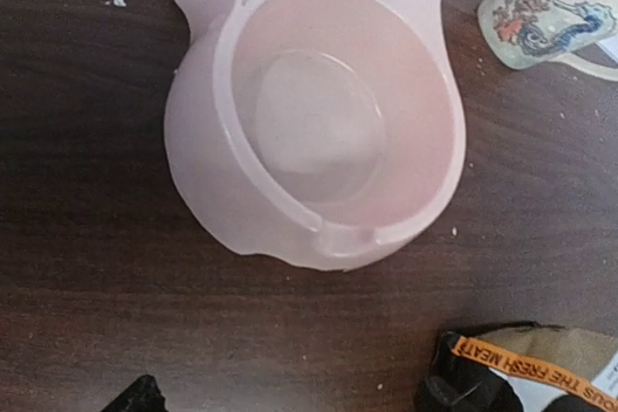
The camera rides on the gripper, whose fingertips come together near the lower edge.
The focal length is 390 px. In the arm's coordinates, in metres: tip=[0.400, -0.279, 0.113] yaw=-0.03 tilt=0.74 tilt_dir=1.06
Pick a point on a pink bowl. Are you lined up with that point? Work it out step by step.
Pink bowl: at (194, 138)
Spot straight below the gripper: (212, 345)
Gap right in the picture ≈ -0.019 m
Gap up in the picture ≈ 0.089 m
Picture right, in the arm's axes = (cos(yaw), sin(yaw)) = (cos(-0.03), sin(-0.03)) = (1.000, -0.030)
Picture up, in the arm's axes = (-sin(yaw), cos(yaw)) = (0.030, 1.000)
Move = gap right * picture right + gap up * picture up = -0.019 * (1.000, -0.030) + 0.089 * (0.030, 1.000) = (-0.016, 0.090) m
Goal = tip + move = (0.400, -0.279) + (-0.016, 0.090) = (0.384, -0.189) m
Length of the move = sqrt((-0.016)^2 + 0.090^2) = 0.091 m
Lined up (within 0.02 m)? 0.091 >= 0.02, so no
